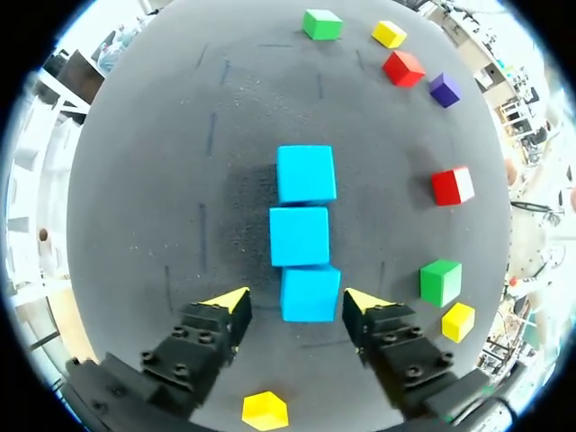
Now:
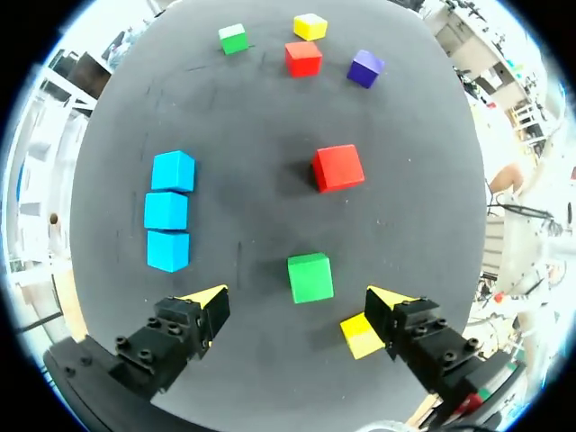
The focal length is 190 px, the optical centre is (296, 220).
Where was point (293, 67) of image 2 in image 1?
[400, 77]
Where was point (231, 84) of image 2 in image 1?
[336, 75]
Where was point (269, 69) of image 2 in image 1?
[371, 71]
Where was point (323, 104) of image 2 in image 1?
[425, 120]
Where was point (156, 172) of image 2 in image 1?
[285, 174]
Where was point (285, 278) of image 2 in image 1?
[417, 287]
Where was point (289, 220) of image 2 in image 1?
[421, 232]
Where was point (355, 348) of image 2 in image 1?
[461, 334]
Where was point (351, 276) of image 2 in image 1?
hidden
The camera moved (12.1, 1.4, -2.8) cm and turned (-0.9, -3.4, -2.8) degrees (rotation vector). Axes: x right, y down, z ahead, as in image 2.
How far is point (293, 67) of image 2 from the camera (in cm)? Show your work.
Match in image 1: (400, 77)
Lens distortion: too large to triangulate
Depth ≈ 14.3 cm
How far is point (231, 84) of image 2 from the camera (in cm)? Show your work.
Match in image 1: (336, 75)
Lens distortion: too large to triangulate
Depth ≈ 15.7 cm
